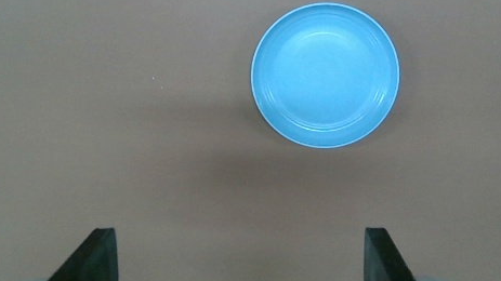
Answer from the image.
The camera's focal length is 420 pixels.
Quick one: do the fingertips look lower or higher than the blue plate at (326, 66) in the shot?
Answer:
lower
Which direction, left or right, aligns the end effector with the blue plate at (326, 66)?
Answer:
right
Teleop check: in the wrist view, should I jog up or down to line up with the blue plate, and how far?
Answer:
0.043 metres up
